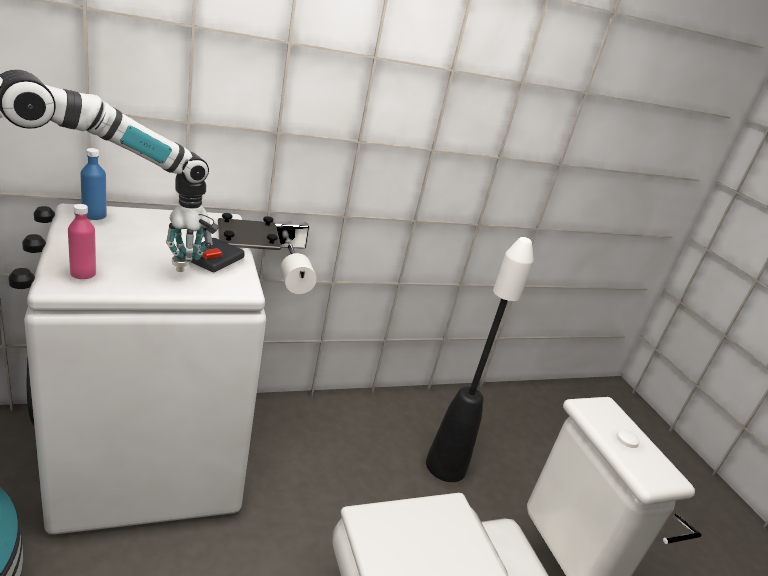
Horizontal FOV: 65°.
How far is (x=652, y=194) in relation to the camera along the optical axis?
2.829 metres

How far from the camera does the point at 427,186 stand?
7.970ft

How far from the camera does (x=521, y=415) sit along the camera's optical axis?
2.963 m

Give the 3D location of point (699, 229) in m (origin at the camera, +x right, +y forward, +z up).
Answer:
(1.581, 3.000, 0.293)

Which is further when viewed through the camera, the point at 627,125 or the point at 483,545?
the point at 627,125

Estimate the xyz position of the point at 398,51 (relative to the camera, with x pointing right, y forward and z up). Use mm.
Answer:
(51, 2111, 834)

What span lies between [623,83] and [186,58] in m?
1.711

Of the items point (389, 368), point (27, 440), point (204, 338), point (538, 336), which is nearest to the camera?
point (204, 338)

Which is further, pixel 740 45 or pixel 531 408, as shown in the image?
pixel 531 408

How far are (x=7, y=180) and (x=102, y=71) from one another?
0.478 m

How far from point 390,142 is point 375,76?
254 mm

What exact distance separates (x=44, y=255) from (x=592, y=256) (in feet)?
7.630

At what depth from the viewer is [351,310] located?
2634 millimetres

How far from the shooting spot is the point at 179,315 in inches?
64.94

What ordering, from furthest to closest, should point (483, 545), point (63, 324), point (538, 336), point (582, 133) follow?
point (538, 336) → point (582, 133) → point (483, 545) → point (63, 324)

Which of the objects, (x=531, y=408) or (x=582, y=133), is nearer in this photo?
(x=582, y=133)

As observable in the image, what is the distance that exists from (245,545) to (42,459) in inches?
27.73

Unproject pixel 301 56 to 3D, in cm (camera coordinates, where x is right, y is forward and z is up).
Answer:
(-27.8, 201.9, 78.0)

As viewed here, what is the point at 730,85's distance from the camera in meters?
2.639

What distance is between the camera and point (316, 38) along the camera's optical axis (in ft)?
6.574

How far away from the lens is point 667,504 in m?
1.726

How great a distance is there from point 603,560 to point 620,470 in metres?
0.310

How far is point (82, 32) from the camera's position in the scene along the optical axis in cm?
179.0
